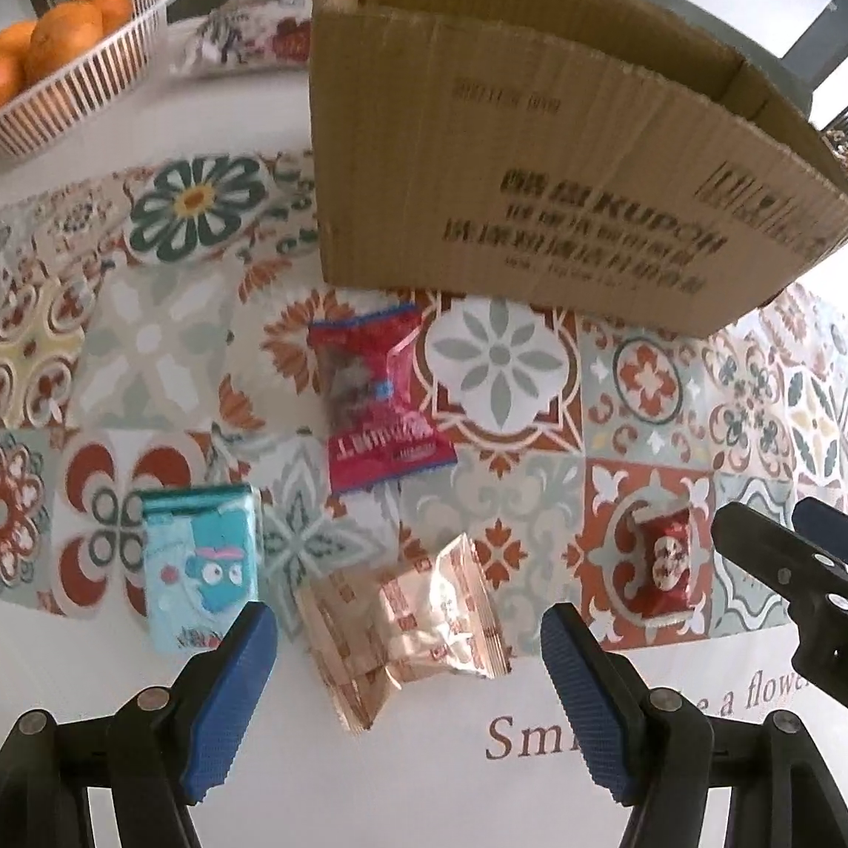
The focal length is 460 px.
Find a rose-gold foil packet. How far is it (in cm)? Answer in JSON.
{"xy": [408, 634], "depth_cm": 17.0}
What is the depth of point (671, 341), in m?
0.239
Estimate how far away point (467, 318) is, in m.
0.224
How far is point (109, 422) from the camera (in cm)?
19.9
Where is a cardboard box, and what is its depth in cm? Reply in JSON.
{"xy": [533, 175], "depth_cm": 12.9}
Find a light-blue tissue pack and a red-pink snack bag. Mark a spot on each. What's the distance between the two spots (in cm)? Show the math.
Light-blue tissue pack: at (199, 566), depth ≈ 17.0 cm
Red-pink snack bag: at (378, 402), depth ≈ 18.6 cm
Difference in the image plane ≈ 9.9 cm
Depth difference = 18.6 - 17.0 = 1.6 cm
Straight-line distance = sqrt(difference in the image plane^2 + depth difference^2) = sqrt(9.9^2 + 1.6^2) = 10.0 cm
